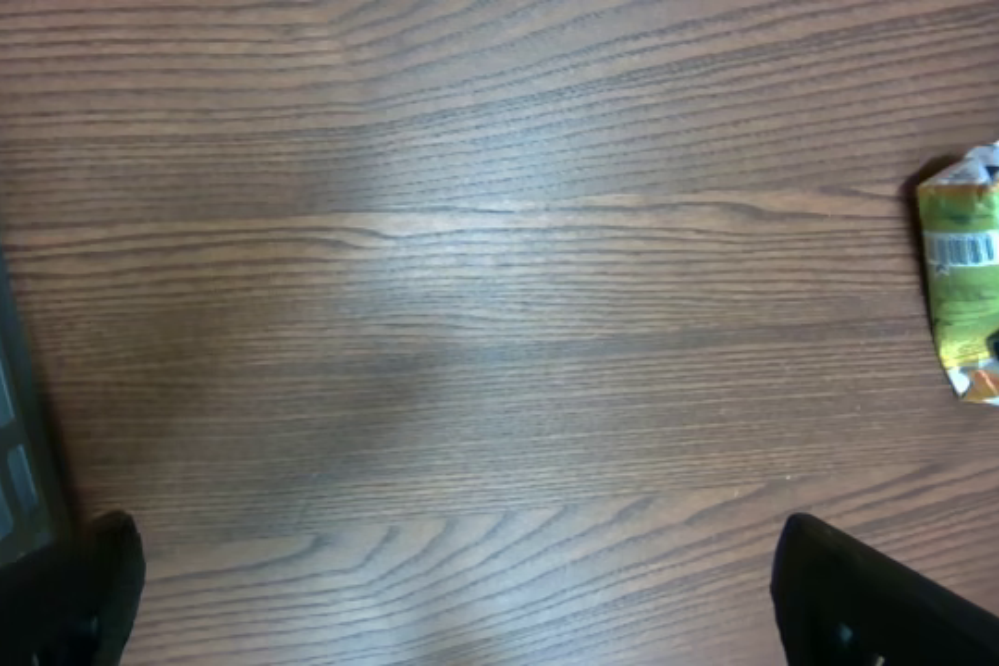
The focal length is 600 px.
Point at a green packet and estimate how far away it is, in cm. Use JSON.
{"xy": [977, 200], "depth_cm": 29.7}
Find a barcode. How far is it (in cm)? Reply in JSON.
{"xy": [966, 250], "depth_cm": 30.8}
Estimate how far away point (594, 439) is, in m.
0.322
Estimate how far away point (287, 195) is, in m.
0.285
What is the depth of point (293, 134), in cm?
28.2
